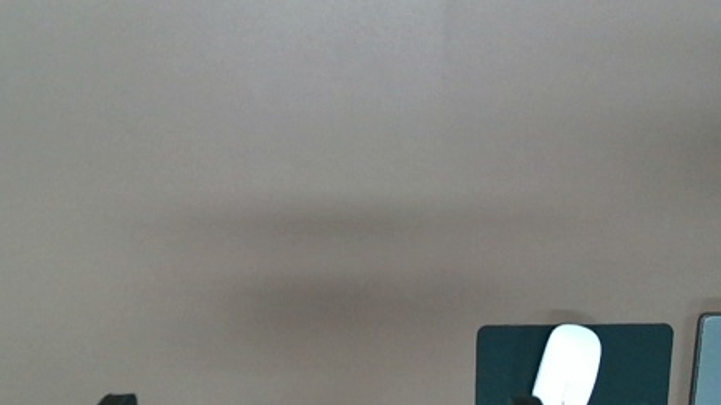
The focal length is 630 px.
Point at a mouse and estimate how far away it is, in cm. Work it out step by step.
Location: (568, 371)
Opposite edges: (539, 364), (594, 383)
Size in the image = sqrt((594 - 539)^2 + (383 - 364)^2) = 58 px
Physical size ≈ 6.0 cm
Distance = focal length * physical size / size in the image = 630 * 6.0 / 58 = 65.2 cm
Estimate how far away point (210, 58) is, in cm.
61.2
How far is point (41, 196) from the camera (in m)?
0.64
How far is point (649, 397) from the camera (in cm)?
67.2
